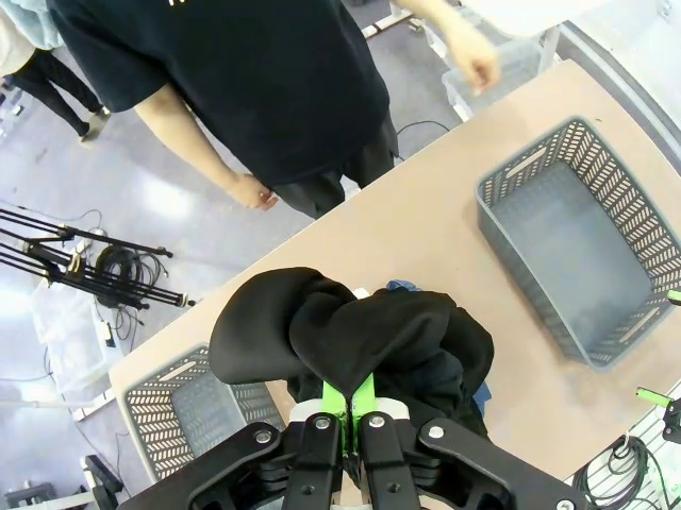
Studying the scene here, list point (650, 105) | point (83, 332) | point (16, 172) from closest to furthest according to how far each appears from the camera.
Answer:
point (650, 105) < point (83, 332) < point (16, 172)

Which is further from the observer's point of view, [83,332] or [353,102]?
[83,332]

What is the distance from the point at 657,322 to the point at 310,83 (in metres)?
0.609

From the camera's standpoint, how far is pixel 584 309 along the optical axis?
0.509m

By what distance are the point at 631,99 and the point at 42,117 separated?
4506 mm

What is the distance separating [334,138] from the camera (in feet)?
2.266

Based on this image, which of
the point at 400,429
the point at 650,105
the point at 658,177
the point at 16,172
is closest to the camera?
the point at 400,429

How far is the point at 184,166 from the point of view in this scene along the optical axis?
1938 mm

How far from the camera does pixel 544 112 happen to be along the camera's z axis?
23.66 inches

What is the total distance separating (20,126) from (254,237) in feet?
11.197

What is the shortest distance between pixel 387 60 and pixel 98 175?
1941mm

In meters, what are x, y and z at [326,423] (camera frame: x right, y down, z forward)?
(-0.004, 0.047, 0.102)

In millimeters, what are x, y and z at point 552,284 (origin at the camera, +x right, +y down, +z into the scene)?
(331, 42, 532)

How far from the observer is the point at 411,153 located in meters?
1.599

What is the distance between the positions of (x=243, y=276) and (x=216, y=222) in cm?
119.3

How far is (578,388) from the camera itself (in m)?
0.487

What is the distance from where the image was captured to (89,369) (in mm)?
1688

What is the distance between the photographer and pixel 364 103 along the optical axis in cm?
66.5

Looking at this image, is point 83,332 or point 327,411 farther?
point 83,332

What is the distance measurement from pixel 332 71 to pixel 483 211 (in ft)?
1.052

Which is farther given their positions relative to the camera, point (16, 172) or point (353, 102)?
point (16, 172)

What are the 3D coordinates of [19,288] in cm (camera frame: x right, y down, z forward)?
(-247.7, 24.3, 223.9)

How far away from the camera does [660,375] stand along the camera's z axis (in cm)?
44.6
